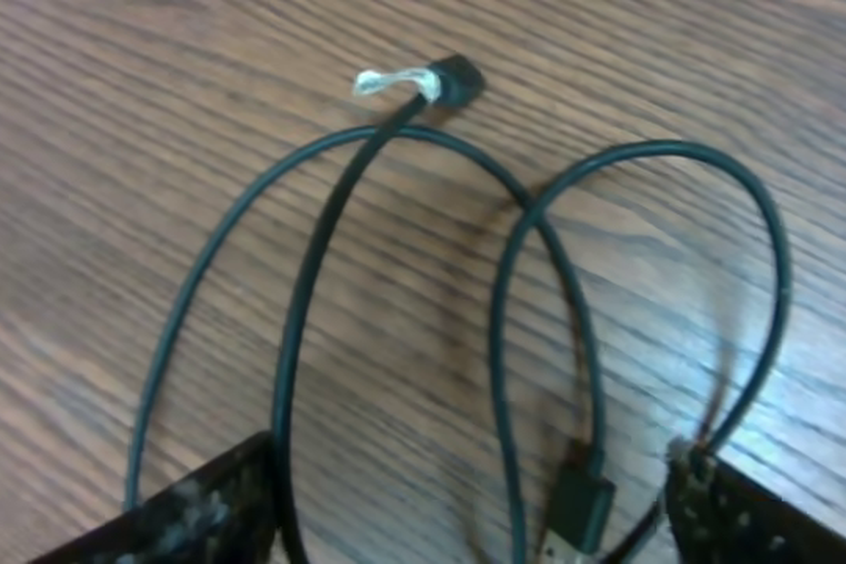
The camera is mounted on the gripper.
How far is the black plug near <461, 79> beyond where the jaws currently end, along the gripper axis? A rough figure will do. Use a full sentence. The fingertips would come level with the black plug near <461, 79> after a forward move of 94 mm.
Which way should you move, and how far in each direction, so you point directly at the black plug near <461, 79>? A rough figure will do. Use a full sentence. Pointing the fingers straight at the black plug near <461, 79> calls for a shift of 6 mm to the left and 60 mm up.
